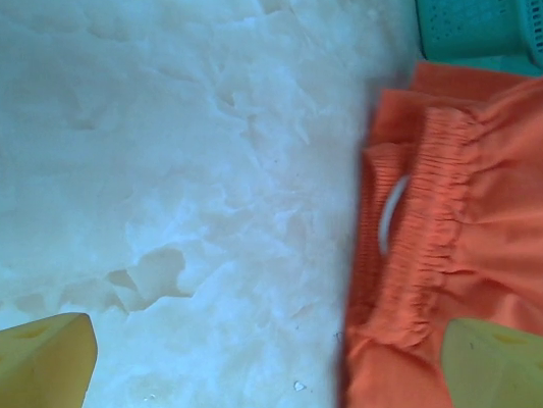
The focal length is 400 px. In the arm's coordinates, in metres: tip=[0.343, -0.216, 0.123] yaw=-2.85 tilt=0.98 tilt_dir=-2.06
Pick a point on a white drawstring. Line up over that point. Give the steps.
White drawstring: pixel (397, 192)
Spot straight below the gripper: (82, 301)
Gap right in the picture ~ 0.202 m
Gap up in the picture ~ 0.067 m
Picture right, in the arm's axes = (cos(yaw), sin(yaw)) = (cos(-2.85), sin(-2.85)) = (-0.958, -0.287)
Picture up, in the arm's axes = (-sin(yaw), cos(yaw)) = (0.287, -0.958)
Move = gap right * picture right + gap up * picture up = 0.202 * (-0.958, -0.287) + 0.067 * (0.287, -0.958) = (-0.174, -0.122) m
New position = tip + move = (0.343, -0.216) + (-0.174, -0.122) = (0.169, -0.338) m
Distance to move = sqrt((-0.174)**2 + (-0.122)**2) = 0.213 m
Lined up before moving (within 0.02 m)? 0.213 >= 0.02, so no
